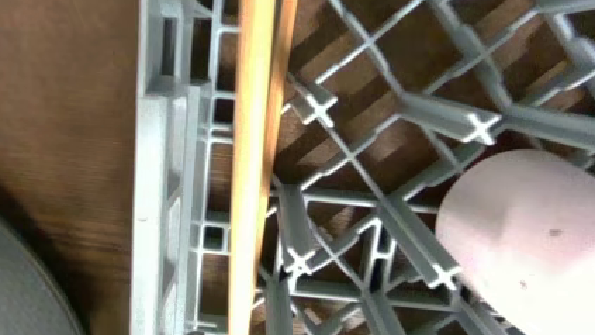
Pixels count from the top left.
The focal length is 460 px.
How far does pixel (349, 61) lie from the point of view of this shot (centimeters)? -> I'd say 23.6 centimeters.
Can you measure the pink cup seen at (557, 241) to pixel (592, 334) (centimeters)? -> Looks like 3.2 centimeters.
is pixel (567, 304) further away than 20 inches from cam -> no
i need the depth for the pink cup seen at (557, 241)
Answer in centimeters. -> Looks like 16.9 centimeters.
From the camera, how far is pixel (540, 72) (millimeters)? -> Around 245 millimeters.
